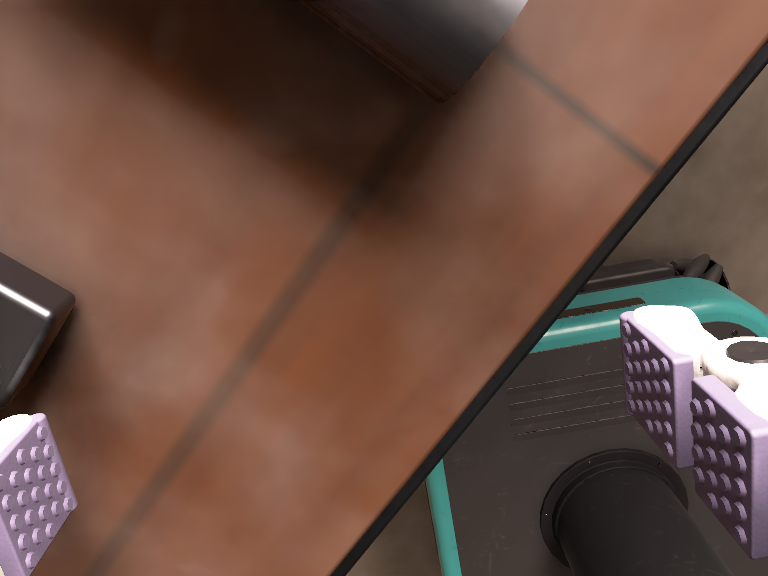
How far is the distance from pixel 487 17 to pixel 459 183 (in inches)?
1.76

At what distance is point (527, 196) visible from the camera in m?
0.152

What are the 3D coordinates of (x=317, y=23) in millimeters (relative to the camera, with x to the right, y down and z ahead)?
(-13, -51, 139)

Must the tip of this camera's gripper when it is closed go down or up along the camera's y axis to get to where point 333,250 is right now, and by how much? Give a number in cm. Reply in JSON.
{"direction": "up", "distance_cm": 3.3}

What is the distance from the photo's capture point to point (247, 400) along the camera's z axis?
164 mm

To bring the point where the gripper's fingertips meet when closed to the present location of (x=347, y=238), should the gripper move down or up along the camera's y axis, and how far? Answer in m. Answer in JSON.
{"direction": "up", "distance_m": 0.036}

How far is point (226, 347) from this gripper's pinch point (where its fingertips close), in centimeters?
3.1

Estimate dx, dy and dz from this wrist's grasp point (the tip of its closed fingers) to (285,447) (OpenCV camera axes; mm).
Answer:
(-14, 13, 21)

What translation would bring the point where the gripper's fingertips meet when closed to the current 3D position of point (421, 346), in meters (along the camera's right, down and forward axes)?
(0.017, -0.012, 0.015)

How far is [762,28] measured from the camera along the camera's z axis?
143mm

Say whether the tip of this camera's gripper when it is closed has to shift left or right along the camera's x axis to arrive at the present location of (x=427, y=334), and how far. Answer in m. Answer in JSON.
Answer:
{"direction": "right", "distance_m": 0.019}

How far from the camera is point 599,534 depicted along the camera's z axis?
2.715ft

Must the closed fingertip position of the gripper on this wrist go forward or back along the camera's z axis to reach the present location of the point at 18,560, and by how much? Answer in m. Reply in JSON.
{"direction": "back", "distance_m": 0.020}

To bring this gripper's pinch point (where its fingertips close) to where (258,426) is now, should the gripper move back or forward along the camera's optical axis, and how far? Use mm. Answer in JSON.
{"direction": "forward", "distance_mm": 19}

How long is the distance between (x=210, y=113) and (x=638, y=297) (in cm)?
84.4

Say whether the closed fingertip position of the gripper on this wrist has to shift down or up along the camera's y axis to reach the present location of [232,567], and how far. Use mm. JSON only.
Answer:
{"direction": "down", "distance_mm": 45}

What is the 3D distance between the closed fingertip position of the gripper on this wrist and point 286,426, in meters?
0.025

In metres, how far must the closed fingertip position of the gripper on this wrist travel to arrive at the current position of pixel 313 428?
0.023

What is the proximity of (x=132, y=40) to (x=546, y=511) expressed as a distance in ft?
2.973

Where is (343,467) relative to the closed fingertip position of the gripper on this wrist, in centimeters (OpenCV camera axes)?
(-0.1, 1.8, 2.4)
